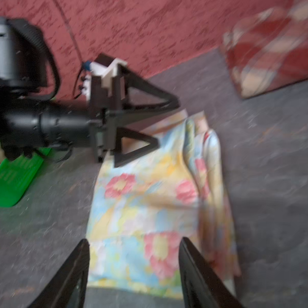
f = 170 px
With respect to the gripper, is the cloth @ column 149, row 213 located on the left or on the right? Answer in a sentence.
Horizontally, the cloth @ column 149, row 213 is offset from the gripper to the right.
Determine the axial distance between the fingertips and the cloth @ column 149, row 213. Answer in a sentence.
The axial distance from the jaws to the cloth @ column 149, row 213 is 9.1 centimeters.
